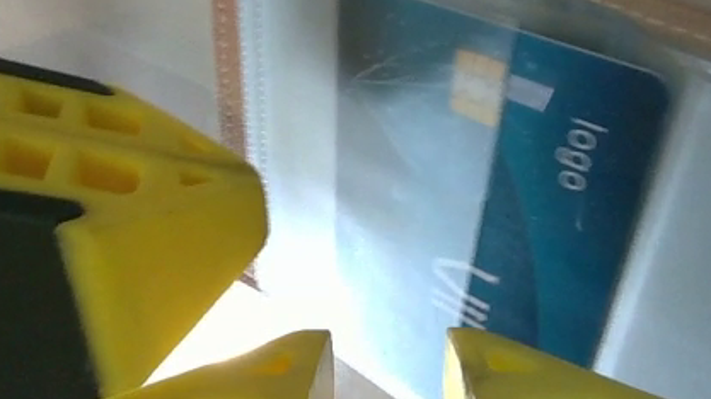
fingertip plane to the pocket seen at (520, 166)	0.02m
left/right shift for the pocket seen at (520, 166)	0.02m right
